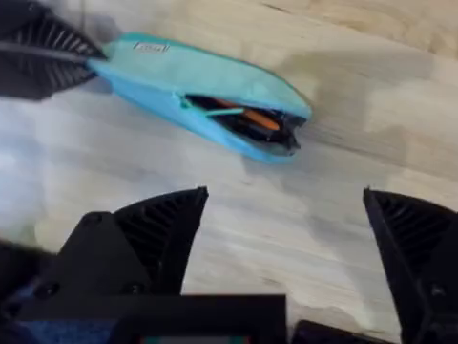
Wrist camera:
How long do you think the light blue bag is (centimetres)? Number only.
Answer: 20.9
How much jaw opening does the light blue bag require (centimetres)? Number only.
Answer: 8.3
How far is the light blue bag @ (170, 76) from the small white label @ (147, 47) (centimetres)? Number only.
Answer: 6.2
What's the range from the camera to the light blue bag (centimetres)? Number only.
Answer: 33.3
